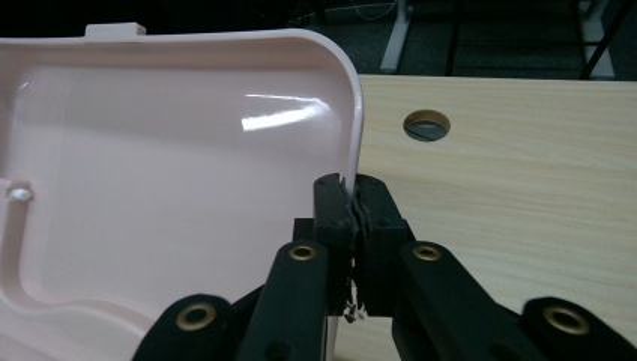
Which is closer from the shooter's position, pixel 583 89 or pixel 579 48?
pixel 583 89

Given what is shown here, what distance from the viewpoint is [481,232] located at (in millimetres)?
277

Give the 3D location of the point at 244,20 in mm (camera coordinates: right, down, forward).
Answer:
(-342, -739, 1507)

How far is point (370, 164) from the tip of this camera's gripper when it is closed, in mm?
234

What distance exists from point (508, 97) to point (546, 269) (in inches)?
7.82

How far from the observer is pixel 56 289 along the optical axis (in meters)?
0.18

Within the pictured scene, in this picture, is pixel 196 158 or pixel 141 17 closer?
pixel 196 158

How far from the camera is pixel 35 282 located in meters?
0.18

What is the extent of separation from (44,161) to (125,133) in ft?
0.19

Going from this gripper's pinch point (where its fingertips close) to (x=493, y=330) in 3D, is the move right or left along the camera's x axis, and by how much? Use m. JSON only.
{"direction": "right", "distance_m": 0.018}

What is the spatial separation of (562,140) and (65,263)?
16.11 inches

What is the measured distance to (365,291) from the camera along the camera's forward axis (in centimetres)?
7.6

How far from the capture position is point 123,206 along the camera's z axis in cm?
16.9

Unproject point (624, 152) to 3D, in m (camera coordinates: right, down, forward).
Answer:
(0.278, -0.025, 0.295)

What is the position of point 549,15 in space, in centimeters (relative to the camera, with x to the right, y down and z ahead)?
(99.4, -70.6, 139.4)

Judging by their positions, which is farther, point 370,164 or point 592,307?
point 370,164

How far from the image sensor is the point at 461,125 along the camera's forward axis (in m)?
0.35

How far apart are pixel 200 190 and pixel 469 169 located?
26.0 cm

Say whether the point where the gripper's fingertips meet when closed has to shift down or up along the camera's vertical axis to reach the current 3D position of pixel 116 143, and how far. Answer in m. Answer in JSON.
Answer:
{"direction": "up", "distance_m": 0.026}

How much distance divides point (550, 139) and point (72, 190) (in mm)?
392

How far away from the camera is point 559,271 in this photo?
0.25 meters

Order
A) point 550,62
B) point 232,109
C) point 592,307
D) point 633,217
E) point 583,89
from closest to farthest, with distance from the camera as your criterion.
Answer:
1. point 232,109
2. point 592,307
3. point 633,217
4. point 583,89
5. point 550,62

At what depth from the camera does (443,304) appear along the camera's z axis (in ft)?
0.18

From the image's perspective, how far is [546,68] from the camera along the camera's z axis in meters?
1.22

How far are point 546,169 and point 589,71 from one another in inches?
42.10

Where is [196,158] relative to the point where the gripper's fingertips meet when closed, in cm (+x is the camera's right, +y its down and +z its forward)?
(-6.7, -1.7, 4.4)

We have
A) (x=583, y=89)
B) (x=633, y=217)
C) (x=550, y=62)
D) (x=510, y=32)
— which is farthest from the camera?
(x=510, y=32)
